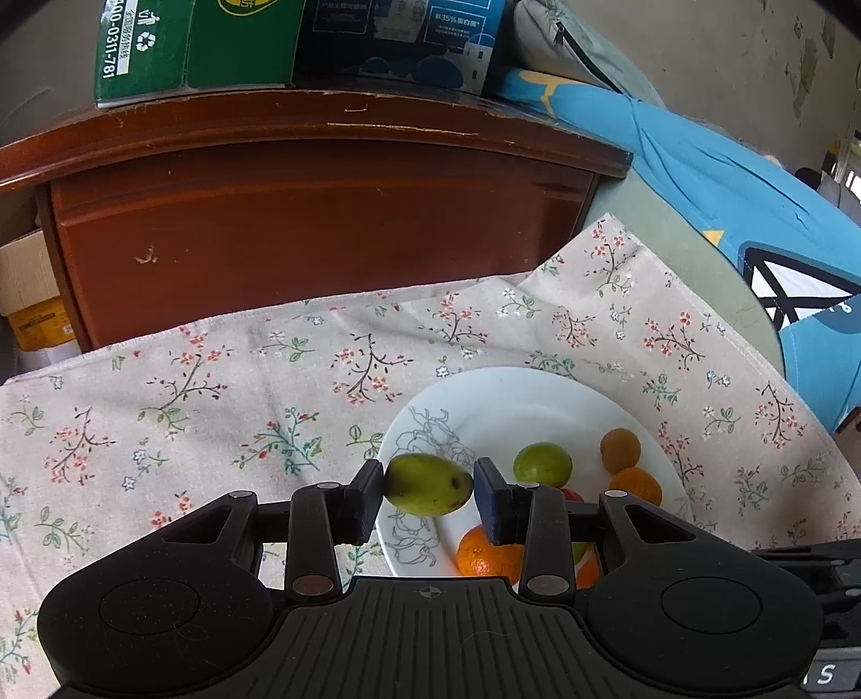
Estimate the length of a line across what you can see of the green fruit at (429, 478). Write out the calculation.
Real size: about 2.5 cm
Edges: (423, 517), (434, 455)
Size in pixels = sqrt((434 - 423)^2 + (517 - 455)^2) = 63 px
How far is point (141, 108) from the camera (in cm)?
12.8
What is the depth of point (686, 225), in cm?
28.5
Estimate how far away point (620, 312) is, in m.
0.350
